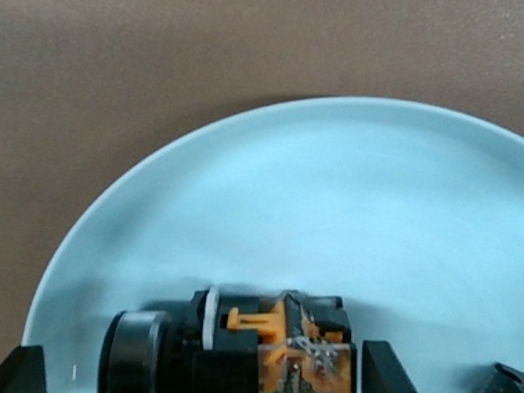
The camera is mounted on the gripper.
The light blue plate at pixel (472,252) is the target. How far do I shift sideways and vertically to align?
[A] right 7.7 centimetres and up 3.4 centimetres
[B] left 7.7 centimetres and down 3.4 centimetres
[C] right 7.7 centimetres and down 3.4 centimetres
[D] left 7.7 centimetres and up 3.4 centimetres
A
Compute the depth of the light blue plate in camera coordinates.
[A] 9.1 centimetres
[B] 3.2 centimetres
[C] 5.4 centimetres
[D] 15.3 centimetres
D
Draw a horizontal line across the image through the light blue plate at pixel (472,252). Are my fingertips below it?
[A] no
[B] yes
B
